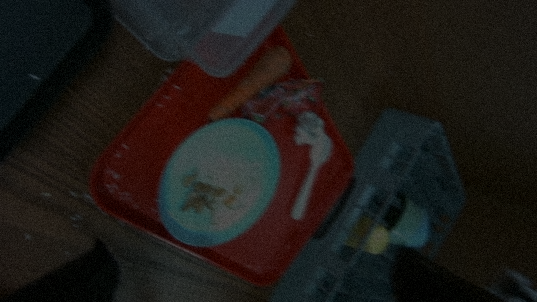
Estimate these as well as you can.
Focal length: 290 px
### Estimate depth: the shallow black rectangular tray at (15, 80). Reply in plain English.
Around 236mm.

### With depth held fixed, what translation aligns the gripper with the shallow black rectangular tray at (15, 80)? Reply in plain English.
Shift it 198mm to the left and 28mm up.

